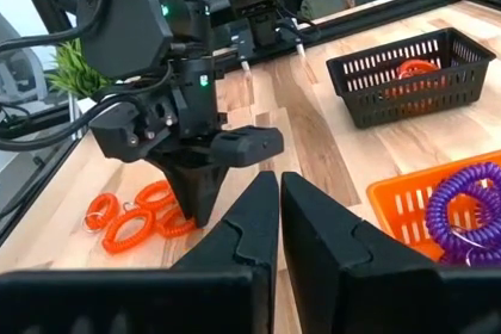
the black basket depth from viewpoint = 0.407 m
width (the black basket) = 0.149 m
